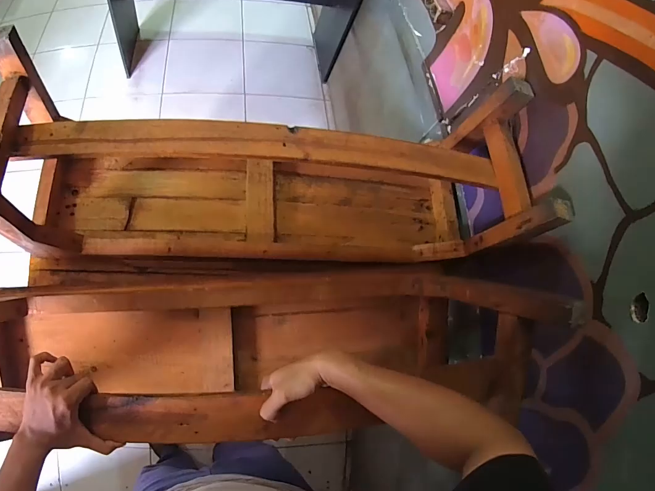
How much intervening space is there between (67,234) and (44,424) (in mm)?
406

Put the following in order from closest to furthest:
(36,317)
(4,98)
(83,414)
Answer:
(83,414) < (4,98) < (36,317)

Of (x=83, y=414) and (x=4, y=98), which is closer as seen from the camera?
(x=83, y=414)

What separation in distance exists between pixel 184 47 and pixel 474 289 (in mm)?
1862

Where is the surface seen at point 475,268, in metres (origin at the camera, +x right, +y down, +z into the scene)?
(0.379, 0.052, 0.908)

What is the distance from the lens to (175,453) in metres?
1.185

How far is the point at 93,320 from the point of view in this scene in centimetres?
59.7

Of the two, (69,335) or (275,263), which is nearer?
(69,335)

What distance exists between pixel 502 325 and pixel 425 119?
71.6 centimetres

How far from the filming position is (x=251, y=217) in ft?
2.620

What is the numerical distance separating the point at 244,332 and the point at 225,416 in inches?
10.57

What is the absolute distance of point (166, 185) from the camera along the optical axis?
77.7cm

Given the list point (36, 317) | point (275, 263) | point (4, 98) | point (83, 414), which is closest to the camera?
point (83, 414)

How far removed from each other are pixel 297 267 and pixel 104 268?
41.8 centimetres

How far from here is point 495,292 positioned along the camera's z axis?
60.0 cm

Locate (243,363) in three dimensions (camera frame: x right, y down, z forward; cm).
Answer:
(-16.0, 23.0, 70.3)

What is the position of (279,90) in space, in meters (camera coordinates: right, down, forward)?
(-0.214, -0.809, 1.853)

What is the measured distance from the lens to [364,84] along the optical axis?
1505 millimetres

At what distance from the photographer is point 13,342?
554 millimetres

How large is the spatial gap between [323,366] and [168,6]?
7.362 ft

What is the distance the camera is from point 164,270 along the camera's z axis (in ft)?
2.409

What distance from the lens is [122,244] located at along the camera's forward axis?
66.2 centimetres

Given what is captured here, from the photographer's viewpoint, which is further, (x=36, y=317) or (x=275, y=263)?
(x=275, y=263)
